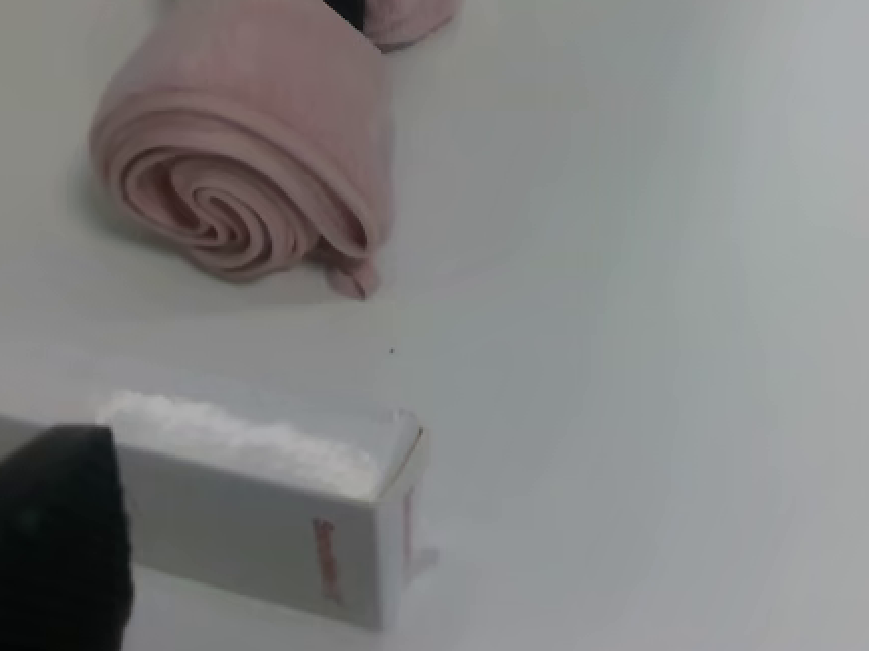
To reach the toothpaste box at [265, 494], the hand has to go left.
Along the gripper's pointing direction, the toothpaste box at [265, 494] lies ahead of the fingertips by 0.149 m.
